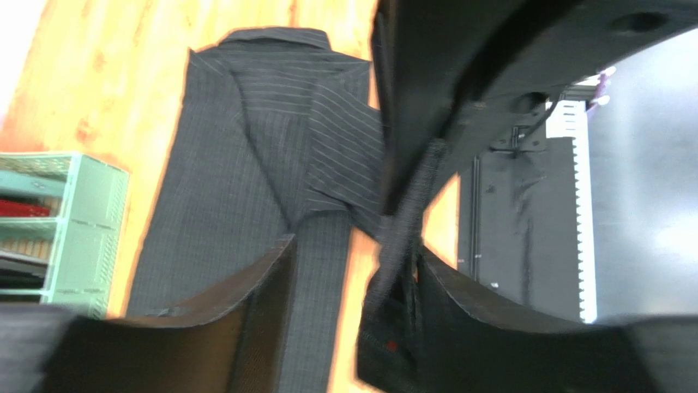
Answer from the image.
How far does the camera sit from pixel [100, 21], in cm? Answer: 57.8 centimetres
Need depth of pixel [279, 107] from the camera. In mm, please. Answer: 496 millimetres
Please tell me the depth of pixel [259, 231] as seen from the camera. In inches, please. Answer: 17.6 inches
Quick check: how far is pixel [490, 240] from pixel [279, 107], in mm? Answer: 330 millimetres
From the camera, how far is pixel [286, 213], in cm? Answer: 46.2 centimetres
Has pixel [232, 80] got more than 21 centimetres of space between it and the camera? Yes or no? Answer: yes
